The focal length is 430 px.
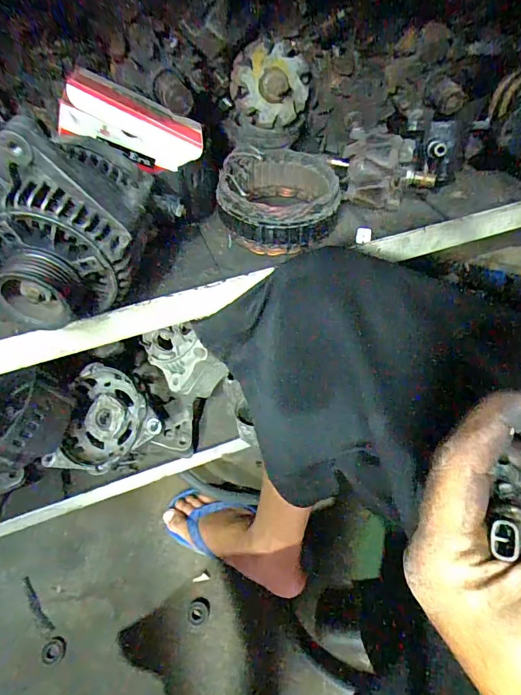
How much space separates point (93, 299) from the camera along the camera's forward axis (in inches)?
14.42

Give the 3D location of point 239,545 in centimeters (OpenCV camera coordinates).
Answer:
(-3.0, 27.8, 60.1)

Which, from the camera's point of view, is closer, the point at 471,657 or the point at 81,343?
the point at 471,657

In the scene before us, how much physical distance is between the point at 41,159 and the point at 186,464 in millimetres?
490

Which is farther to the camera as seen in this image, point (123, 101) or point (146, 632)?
point (146, 632)

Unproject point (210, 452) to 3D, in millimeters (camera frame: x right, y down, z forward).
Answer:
(-79, 165, 670)

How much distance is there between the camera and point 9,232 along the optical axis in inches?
12.09

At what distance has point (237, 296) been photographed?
42.6cm

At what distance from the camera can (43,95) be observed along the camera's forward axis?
0.47 m

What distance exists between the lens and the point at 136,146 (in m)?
0.42

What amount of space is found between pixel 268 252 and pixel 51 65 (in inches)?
12.33

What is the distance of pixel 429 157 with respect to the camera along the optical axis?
19.07 inches

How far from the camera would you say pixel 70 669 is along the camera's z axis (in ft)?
1.99

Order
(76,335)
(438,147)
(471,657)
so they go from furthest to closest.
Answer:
1. (438,147)
2. (76,335)
3. (471,657)

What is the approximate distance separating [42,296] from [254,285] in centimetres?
18.9

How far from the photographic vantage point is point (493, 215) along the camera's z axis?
0.48 meters

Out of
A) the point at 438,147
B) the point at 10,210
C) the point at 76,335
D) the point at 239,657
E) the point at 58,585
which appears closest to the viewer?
the point at 10,210

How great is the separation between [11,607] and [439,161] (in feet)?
2.83

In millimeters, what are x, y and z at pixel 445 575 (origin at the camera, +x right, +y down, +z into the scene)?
(69, 84, 158)

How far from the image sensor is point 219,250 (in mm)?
460

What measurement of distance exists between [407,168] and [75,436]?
543mm

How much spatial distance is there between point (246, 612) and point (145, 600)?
0.16 m

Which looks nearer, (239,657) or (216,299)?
(216,299)
